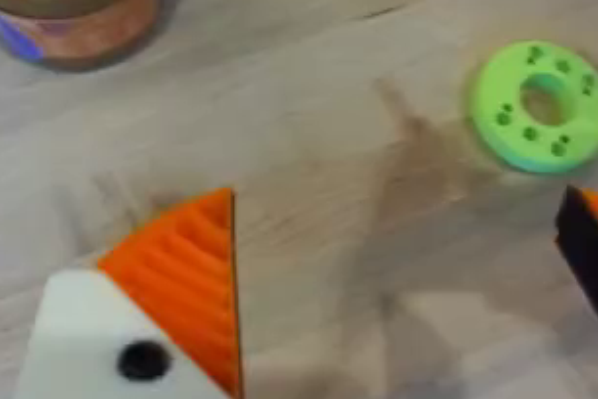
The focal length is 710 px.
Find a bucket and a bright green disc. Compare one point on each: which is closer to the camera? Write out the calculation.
Bucket: pixel (75, 30), depth ≈ 41.0 cm
Bright green disc: pixel (540, 147), depth ≈ 45.1 cm
Compare the depths: 41.0 < 45.1
Closer: bucket
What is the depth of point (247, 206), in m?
0.444
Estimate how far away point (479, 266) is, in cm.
44.2
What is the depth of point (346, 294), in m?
0.430
